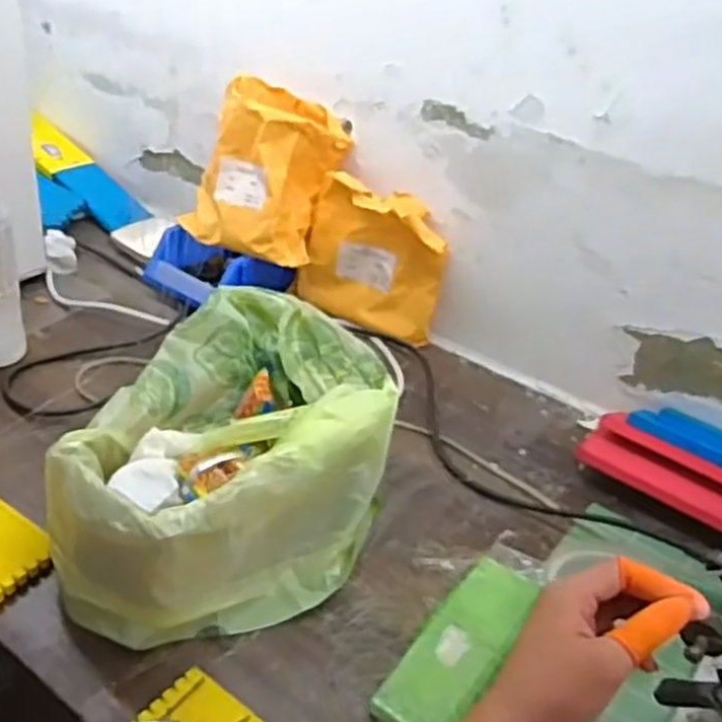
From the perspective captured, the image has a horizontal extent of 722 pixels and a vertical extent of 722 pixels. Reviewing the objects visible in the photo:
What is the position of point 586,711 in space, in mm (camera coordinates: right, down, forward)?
(126, 198, 461)

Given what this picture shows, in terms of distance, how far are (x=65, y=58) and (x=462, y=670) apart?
3.352ft

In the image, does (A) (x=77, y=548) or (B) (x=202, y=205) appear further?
(B) (x=202, y=205)

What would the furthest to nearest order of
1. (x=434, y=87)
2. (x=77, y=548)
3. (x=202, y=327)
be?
(x=434, y=87)
(x=202, y=327)
(x=77, y=548)

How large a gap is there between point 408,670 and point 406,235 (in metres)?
0.475

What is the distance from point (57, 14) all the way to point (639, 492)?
3.324 feet

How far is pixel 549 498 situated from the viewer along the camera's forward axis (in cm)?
77.7

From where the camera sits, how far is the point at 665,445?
791 millimetres

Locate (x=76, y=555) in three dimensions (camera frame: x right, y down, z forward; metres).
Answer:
(-0.208, 0.142, 0.558)

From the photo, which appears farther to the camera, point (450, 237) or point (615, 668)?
point (450, 237)

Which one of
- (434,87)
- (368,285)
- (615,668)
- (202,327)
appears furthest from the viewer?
(368,285)

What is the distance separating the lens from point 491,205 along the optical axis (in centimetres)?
87.0

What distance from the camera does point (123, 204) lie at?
1122 millimetres

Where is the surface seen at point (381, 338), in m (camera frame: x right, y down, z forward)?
(0.023, -0.027, 0.962)

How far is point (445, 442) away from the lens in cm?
80.6

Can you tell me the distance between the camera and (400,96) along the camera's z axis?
0.881m

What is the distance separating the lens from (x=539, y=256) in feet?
2.822

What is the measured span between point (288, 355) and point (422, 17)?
1.247 feet

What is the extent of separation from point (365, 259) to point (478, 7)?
29.0cm

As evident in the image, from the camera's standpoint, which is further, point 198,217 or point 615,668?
point 198,217

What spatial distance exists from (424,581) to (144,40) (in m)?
0.812

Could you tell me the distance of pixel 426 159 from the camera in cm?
88.7

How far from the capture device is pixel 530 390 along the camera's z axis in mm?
931
